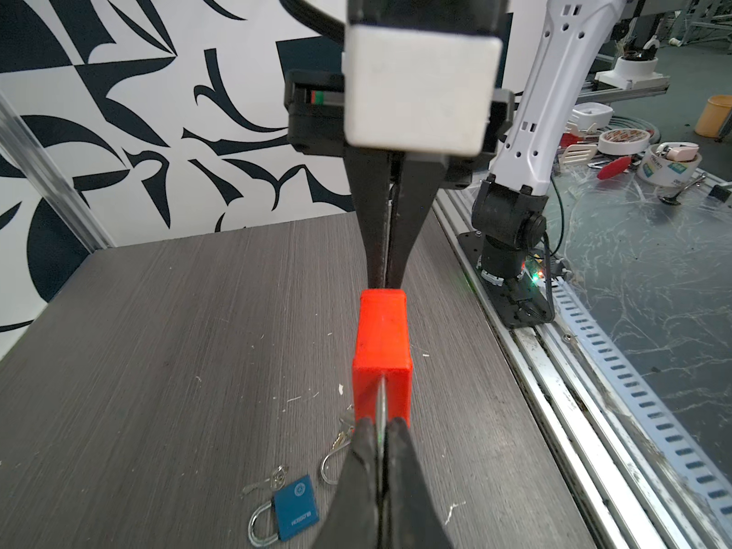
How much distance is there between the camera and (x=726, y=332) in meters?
0.368

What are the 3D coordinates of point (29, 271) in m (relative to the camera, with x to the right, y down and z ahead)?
(-0.590, -0.006, 0.567)

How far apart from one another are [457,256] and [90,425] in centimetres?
54.8

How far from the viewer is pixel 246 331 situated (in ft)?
1.528

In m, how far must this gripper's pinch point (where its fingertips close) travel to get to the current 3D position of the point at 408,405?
0.017

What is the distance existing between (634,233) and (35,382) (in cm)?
94.3

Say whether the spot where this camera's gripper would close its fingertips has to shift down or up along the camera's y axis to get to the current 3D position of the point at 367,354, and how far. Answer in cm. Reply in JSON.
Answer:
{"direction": "up", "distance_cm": 2.2}

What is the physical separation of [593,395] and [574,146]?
58.9 cm

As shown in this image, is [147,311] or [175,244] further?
[175,244]

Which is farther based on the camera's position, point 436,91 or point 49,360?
point 49,360

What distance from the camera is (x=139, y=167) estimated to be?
62.3 cm

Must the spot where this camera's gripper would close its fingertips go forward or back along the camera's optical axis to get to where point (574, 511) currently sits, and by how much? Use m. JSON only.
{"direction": "forward", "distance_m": 0.182}

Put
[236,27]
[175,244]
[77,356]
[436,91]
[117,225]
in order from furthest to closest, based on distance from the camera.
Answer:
1. [117,225]
2. [175,244]
3. [236,27]
4. [77,356]
5. [436,91]

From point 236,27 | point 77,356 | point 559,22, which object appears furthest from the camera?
point 236,27

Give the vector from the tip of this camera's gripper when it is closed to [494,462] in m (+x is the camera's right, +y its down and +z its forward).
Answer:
(0.128, 0.130, 0.217)

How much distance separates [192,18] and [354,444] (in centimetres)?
65.0

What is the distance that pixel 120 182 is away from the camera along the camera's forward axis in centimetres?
63.7

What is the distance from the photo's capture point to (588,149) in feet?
2.304

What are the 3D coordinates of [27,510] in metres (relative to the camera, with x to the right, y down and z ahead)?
(-0.340, 0.222, 0.336)

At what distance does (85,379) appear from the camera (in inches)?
17.28

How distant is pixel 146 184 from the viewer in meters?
0.645

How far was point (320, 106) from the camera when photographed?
0.132 m

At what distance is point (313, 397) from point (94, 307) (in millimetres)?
434

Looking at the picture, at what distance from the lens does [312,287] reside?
51.4 centimetres

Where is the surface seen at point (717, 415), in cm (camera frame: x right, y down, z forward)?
(36.8, 13.8, 30.9)

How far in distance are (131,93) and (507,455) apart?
2.498ft

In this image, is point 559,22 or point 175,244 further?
point 175,244
